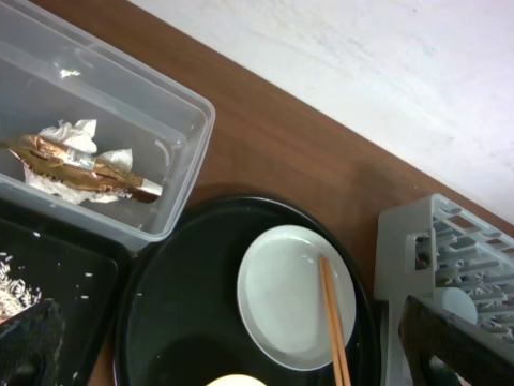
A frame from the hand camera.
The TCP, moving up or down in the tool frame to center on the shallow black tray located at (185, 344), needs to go 10.4 in down.
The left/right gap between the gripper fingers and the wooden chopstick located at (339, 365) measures 5.3 in to the right.
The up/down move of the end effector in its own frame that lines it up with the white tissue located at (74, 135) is 1.5 in down.
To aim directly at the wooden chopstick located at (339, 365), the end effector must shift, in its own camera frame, down.
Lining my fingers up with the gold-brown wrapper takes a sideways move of 7.5 in to the left.
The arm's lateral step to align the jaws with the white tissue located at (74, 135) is 7.0 in to the left.
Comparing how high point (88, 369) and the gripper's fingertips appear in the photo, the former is lower.
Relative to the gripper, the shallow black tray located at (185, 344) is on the left.
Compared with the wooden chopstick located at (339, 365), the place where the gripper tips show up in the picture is higher.
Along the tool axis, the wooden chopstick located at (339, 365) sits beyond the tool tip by 9.2 in.
